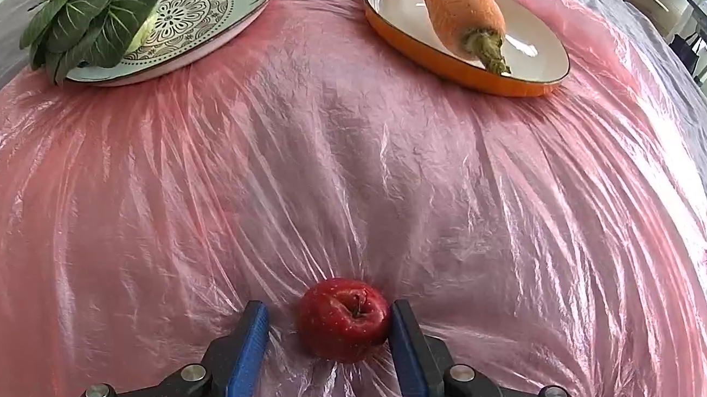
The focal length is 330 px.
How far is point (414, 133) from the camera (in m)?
0.155
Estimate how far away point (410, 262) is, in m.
0.128
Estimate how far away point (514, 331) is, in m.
0.117
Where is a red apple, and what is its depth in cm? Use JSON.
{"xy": [342, 313], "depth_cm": 10.3}
